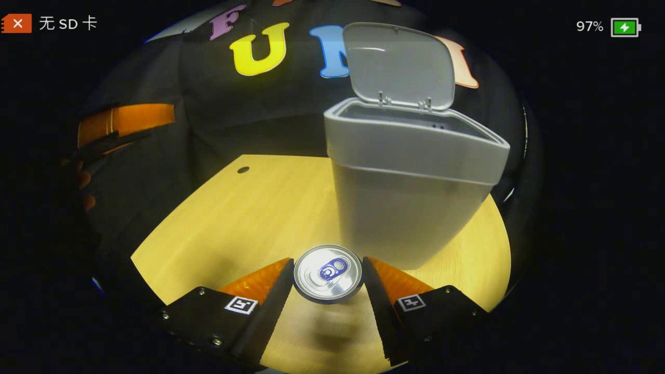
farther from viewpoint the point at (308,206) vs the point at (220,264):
point at (308,206)
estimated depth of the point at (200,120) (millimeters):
575
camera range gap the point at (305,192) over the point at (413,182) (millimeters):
328
